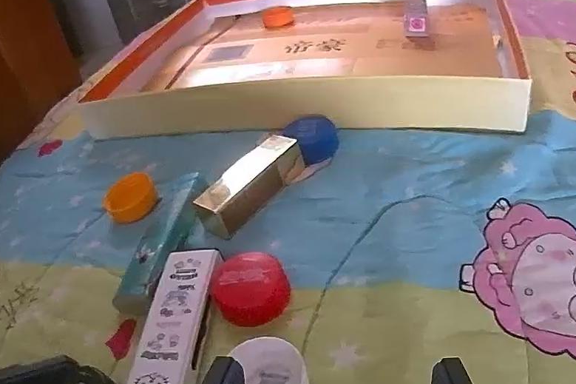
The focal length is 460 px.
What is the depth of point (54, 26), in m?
0.344
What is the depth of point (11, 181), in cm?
28.2
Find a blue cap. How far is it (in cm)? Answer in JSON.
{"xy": [314, 131], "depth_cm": 23.4}
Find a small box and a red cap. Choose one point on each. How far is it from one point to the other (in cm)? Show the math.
Small box: pixel (163, 375), depth ≈ 15.1 cm
Red cap: pixel (248, 288), depth ≈ 17.1 cm
Gap across the image ≈ 4.2 cm
Depth gap = 17.1 - 15.1 = 2.0 cm
Distance = sqrt(gap across the image^2 + depth gap^2) = sqrt(4.2^2 + 2.0^2) = 4.7 cm
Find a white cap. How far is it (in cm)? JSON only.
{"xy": [273, 371], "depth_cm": 14.9}
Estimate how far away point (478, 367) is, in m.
0.149
